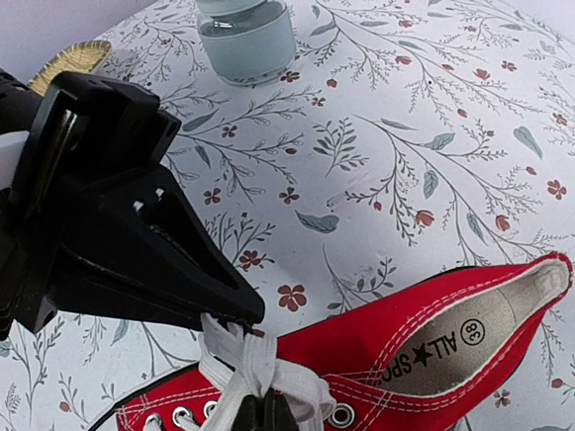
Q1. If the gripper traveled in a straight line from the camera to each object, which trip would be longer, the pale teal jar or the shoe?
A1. The pale teal jar

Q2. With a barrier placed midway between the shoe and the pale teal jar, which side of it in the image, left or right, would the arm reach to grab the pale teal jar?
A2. Left

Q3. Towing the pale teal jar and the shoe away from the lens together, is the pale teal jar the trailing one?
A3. No

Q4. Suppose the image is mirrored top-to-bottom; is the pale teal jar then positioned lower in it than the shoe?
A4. Yes

